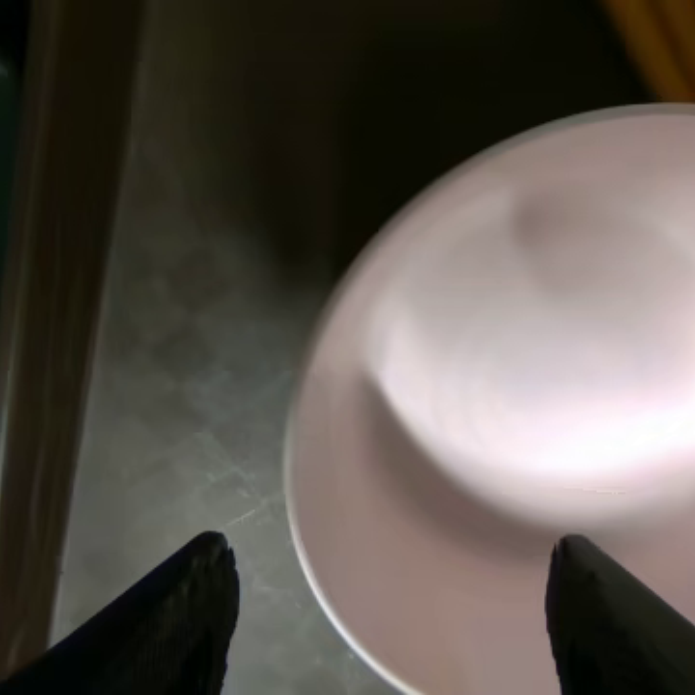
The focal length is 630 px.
- Lateral offset, tool tip to the white bowl located at (641, 344) (inches)? Round it.
- 2 inches to the right.
- What is the projected distance from the fingertips to the white bowl located at (641, 344) along the approach direction (inches)? Round it.
- Around 2 inches.
